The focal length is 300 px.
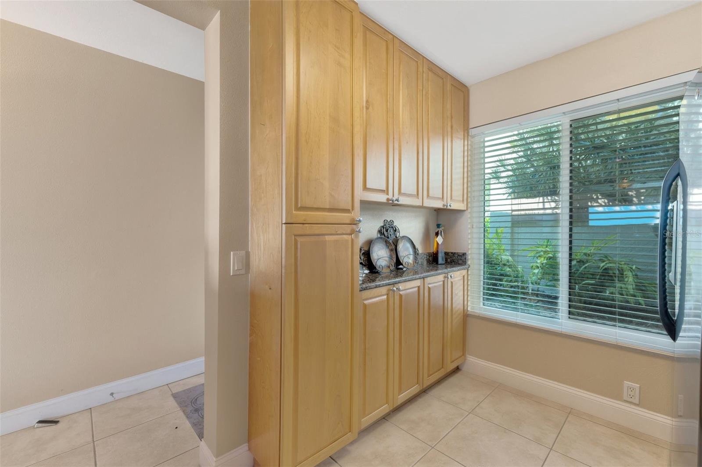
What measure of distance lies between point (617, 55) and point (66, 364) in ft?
14.6

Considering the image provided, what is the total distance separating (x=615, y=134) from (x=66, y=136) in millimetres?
3935

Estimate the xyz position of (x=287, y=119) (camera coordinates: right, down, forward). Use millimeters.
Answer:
(-295, -532, 1396)

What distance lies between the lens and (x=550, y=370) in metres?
2.30

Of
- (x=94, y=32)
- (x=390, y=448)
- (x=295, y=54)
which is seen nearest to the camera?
(x=295, y=54)

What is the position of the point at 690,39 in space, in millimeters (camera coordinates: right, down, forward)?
(2043, -1164, 1802)

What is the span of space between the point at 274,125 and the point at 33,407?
8.25 feet

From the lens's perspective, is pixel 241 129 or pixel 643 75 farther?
pixel 643 75

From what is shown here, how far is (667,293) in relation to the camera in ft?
4.78

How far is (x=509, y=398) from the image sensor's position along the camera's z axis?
2.32m

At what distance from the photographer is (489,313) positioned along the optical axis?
2670 mm

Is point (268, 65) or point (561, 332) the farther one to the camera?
point (561, 332)

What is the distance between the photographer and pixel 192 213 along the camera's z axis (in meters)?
2.79

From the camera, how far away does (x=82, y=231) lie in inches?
88.7

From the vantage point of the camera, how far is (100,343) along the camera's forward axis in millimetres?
2305

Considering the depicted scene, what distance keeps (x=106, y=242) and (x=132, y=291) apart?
44 cm

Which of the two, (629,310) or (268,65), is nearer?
(268,65)

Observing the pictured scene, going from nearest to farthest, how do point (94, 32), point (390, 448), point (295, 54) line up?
point (295, 54) < point (390, 448) < point (94, 32)

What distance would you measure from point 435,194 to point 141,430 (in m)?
2.68

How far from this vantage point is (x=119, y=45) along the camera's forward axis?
7.41ft

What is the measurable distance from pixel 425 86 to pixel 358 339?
6.37 ft

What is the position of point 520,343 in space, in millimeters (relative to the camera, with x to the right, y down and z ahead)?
(1386, 895, 2449)

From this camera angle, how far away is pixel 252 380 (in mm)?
1627
